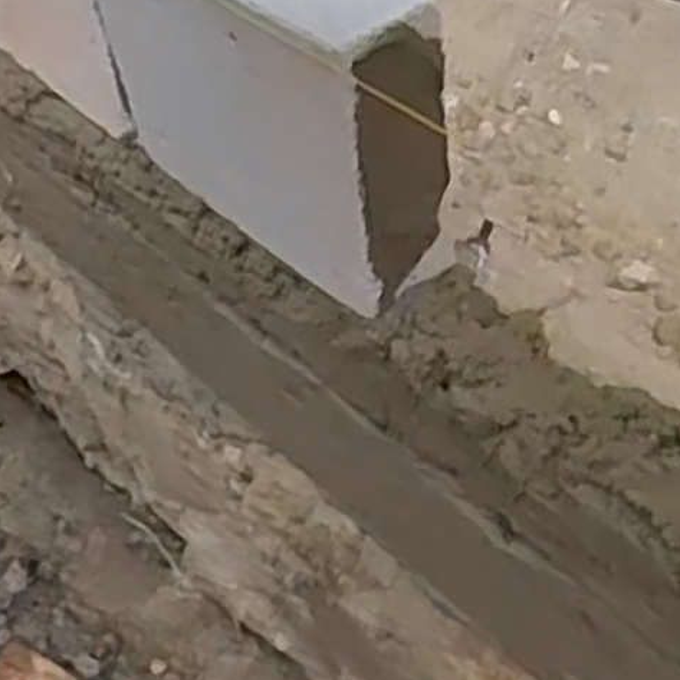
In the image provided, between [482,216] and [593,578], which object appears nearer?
[593,578]

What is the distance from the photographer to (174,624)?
133.2 centimetres

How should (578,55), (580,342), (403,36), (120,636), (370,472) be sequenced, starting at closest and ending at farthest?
1. (403,36)
2. (580,342)
3. (370,472)
4. (578,55)
5. (120,636)

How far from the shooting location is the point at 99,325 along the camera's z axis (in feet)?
3.53

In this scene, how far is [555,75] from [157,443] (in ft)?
1.61

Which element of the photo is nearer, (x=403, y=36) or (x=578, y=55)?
(x=403, y=36)

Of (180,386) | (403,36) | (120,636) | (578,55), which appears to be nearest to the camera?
(403,36)

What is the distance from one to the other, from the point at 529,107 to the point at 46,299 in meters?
0.55

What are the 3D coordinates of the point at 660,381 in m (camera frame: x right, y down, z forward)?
(0.202, 0.026, 0.713)

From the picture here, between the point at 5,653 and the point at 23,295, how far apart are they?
0.42m

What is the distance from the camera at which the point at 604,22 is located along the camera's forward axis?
91.4cm

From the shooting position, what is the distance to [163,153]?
0.83 m

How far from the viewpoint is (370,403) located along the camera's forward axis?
73.2 centimetres

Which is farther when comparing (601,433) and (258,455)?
(258,455)

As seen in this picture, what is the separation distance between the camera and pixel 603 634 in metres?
0.65

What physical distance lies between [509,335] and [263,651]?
2.381 ft

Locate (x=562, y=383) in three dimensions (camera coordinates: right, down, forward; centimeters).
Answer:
(12.9, 2.5, 65.4)

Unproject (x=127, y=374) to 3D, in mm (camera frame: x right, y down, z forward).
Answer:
(-200, 32, 1067)

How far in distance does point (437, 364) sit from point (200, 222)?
0.24 meters

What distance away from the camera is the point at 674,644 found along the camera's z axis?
589 mm

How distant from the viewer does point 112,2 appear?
764 millimetres

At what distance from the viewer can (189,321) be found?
950mm

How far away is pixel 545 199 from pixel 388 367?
0.21 m
